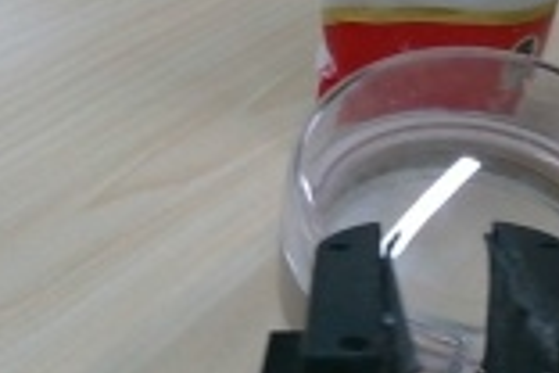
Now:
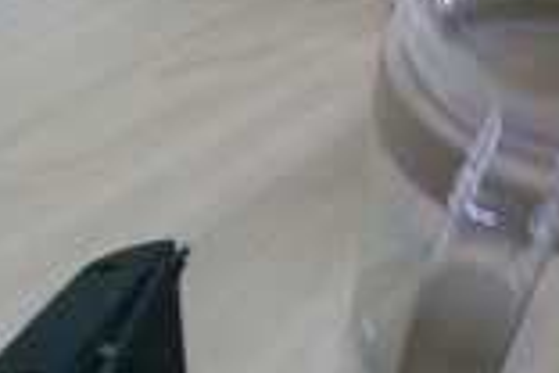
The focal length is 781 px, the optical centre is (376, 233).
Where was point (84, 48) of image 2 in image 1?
[10, 181]
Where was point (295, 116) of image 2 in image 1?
[224, 241]
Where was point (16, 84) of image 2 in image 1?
out of view
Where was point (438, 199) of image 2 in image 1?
out of view
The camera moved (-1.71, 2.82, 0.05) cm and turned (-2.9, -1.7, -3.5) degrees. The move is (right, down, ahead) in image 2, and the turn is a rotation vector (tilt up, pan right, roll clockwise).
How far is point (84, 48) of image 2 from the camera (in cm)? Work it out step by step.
In image 1: (10, 181)
Lens distortion: small
Corrected for the turn = (10, 181) rotated by (2.9, 1.7, 3.5) degrees = (41, 121)
Parallax in y = 121 - 48 = 73 px
Pixels from centre = 121 - 233 = -112 px
Depth = (focal length × move down - pixels from centre × move ahead) / parallax = (781 × 2.82 - (-112) × 0.05) / 73 = (2202.42 - (-5.6)) / 73 = 2208.02 / 73 = 30.2 cm
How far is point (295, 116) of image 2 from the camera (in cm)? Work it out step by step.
In image 1: (224, 241)
Lens distortion: small
Corrected for the turn = (224, 241) rotated by (2.9, 1.7, 3.5) degrees = (249, 193)
Parallax in y = 193 - 116 = 77 px
Pixels from centre = 193 - 233 = -40 px
Depth = (focal length × move down - pixels from centre × move ahead) / parallax = (781 × 2.82 - (-40) × 0.05) / 77 = (2202.42 - (-2)) / 77 = 2204.42 / 77 = 28.6 cm
